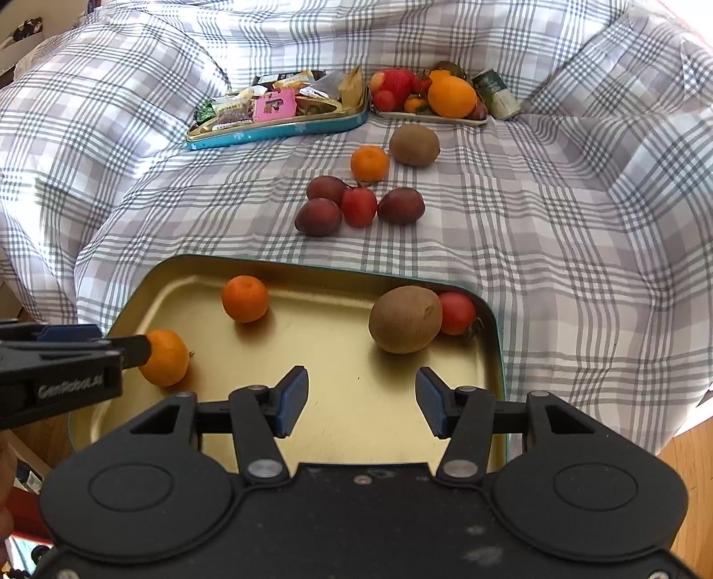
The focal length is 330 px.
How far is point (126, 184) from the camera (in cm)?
43.4
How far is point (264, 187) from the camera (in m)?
0.369
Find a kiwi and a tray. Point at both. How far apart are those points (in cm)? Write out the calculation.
Kiwi: pixel (407, 316), depth ≈ 22.7 cm
Tray: pixel (362, 415), depth ≈ 22.3 cm
Offset in the image plane ≈ 7.6 cm
Depth offset = 22.7 - 22.3 = 0.4 cm
Total distance = sqrt(offset in the image plane^2 + depth offset^2) = sqrt(7.6^2 + 0.4^2) = 7.6 cm
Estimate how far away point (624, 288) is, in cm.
25.1
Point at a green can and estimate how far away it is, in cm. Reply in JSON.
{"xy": [493, 91], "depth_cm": 46.9}
